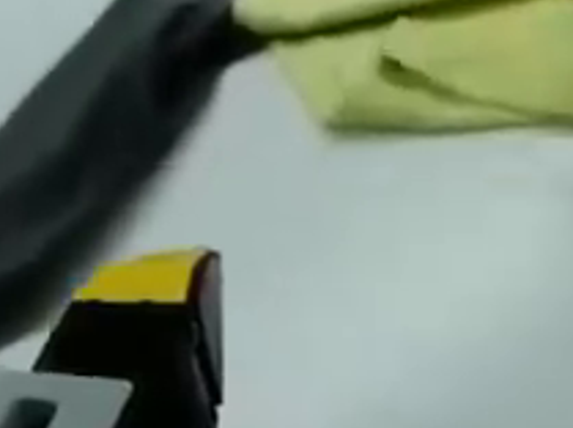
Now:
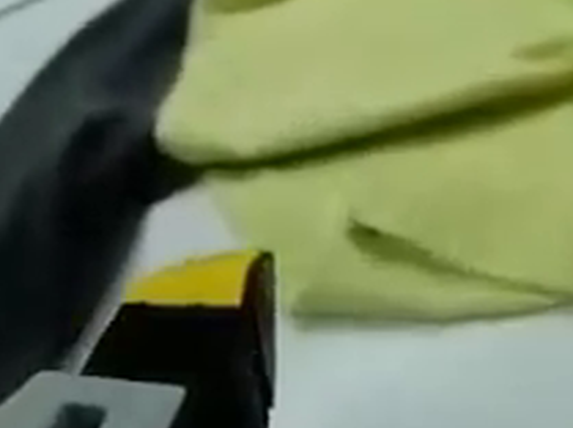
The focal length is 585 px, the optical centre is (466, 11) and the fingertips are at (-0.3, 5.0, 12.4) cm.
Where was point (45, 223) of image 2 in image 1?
[142, 76]
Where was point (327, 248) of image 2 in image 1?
[364, 83]
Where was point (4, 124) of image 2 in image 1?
[103, 18]
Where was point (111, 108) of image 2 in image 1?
[193, 0]
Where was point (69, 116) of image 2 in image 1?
[160, 8]
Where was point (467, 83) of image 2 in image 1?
out of view
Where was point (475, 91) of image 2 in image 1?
out of view
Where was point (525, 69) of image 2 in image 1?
out of view
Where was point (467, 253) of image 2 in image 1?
[470, 85]
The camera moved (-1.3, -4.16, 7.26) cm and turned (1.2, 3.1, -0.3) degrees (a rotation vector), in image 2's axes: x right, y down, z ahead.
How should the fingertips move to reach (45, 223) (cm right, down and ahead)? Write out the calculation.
In image 1: (142, 76)
Lens distortion: too large to triangulate
Depth by eye: about 15.4 cm
Right of the camera: about -14.7 cm
Down from the camera: about 7.4 cm
Offset = (right, down, depth) - fingertips = (-14.7, 7.4, 15.4) - (-0.3, 5.0, 12.4) = (-14.4, 2.4, 3.0) cm
Between the fingers? no
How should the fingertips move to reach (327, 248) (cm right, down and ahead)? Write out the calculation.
In image 1: (364, 83)
Lens distortion: too large to triangulate
Depth by eye: about 17.9 cm
Right of the camera: about -4.6 cm
Down from the camera: about 7.9 cm
Offset = (right, down, depth) - fingertips = (-4.6, 7.9, 17.9) - (-0.3, 5.0, 12.4) = (-4.3, 2.9, 5.5) cm
Between the fingers? no
